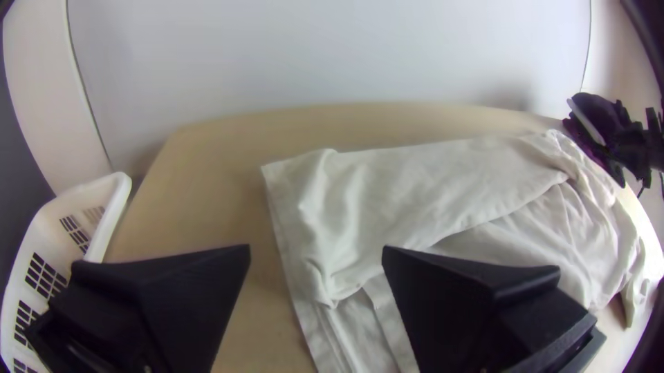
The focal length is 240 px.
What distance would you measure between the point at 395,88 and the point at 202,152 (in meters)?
0.441

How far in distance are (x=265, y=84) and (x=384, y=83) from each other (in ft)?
0.873

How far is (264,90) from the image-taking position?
47.3cm

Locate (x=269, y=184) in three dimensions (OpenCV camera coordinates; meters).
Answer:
(-0.045, -0.007, 0.228)

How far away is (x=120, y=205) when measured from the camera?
22.3cm

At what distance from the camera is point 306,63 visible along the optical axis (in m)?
0.444

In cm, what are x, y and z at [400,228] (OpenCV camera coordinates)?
(6.5, 2.9, 17.4)

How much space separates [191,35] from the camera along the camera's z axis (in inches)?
14.08

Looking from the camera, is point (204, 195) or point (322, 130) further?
point (322, 130)

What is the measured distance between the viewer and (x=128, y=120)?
45.3cm

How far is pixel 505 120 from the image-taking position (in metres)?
0.379

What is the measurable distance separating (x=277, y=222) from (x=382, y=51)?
1.428 ft

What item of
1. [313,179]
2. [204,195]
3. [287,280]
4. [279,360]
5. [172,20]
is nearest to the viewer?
[279,360]

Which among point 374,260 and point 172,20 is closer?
point 374,260

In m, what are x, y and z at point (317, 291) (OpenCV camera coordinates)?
(0.001, 0.060, 0.133)

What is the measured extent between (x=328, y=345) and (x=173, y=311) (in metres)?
0.116

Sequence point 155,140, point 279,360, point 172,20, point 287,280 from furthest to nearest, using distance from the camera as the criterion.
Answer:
point 155,140 → point 172,20 → point 287,280 → point 279,360

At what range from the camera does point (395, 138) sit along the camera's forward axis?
0.311m

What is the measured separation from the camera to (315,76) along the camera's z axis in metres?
0.465

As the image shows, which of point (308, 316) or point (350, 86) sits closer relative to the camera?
point (308, 316)

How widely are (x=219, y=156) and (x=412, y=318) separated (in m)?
0.294

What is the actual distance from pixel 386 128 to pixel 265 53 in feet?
0.953

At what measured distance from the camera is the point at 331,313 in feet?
0.492
